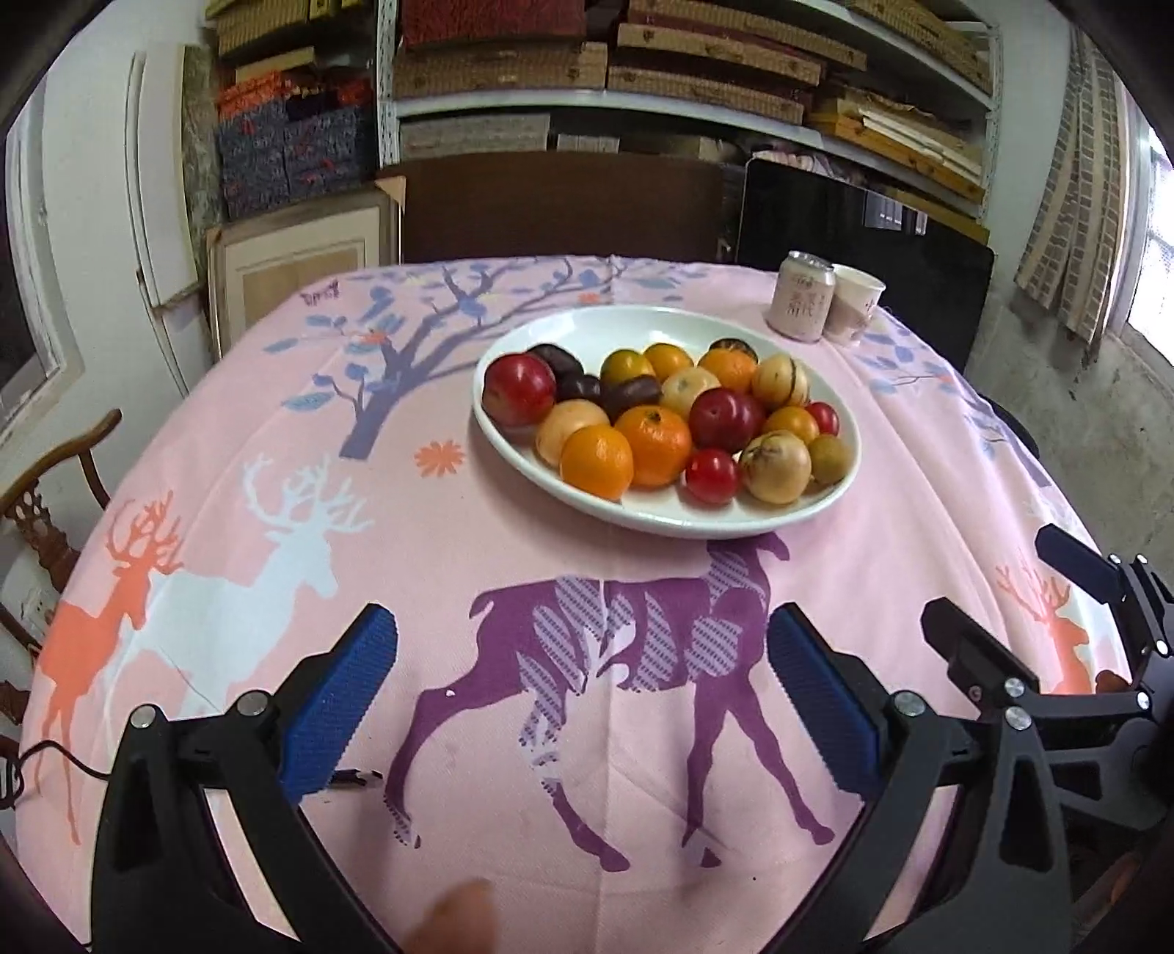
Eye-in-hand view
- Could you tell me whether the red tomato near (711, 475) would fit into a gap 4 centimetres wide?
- Yes.
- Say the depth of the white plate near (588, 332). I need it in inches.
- 14.0 inches.
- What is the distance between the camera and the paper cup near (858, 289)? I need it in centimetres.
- 39.5 centimetres.
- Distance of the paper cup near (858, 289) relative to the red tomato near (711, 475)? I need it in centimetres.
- 35.9 centimetres.
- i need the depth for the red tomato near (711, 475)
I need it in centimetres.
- 22.6 centimetres.
